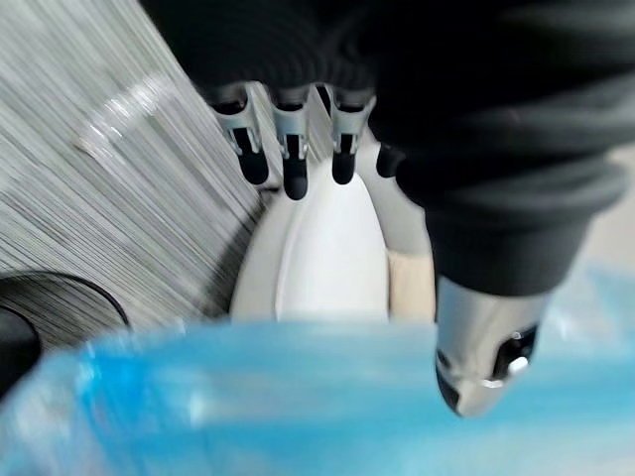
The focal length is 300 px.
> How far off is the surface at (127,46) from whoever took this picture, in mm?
713 mm.
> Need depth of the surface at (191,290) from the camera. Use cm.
Maybe 77.3 cm.
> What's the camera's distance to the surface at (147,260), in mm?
The depth is 682 mm.
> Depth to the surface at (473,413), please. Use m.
0.081 m or so.
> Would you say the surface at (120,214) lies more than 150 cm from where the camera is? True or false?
False.
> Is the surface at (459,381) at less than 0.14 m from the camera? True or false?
True.
